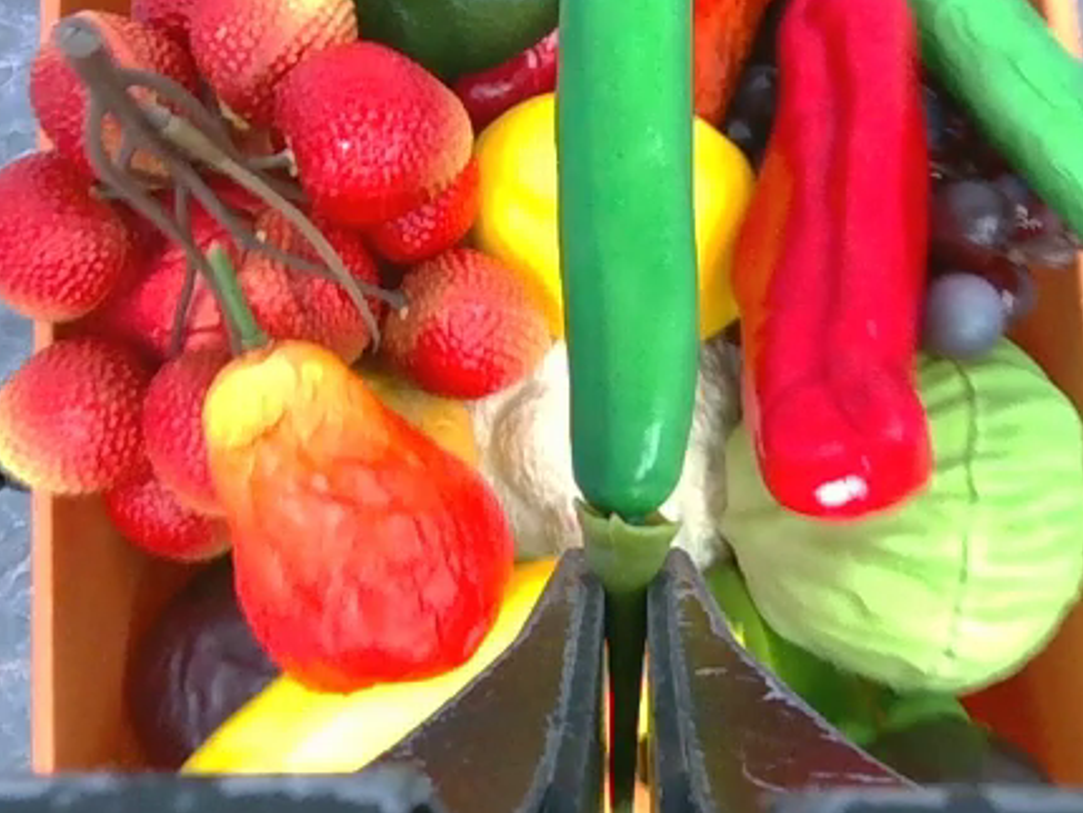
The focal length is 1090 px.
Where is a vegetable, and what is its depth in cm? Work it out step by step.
Location: (1066, 134)
Opposite edges: (975, 116), (1058, 43)
Size in pixels = sqrt((1058 - 975)^2 + (116 - 43)^2) = 111 px
Physical size ≈ 2.6 cm
Depth = focal length * physical size / size in pixels = 1090 * 2.6 / 111 = 25.5 cm
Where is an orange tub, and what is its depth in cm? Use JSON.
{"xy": [1074, 708], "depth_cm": 28.8}
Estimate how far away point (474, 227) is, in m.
0.275
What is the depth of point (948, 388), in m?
0.262
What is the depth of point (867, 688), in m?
0.289
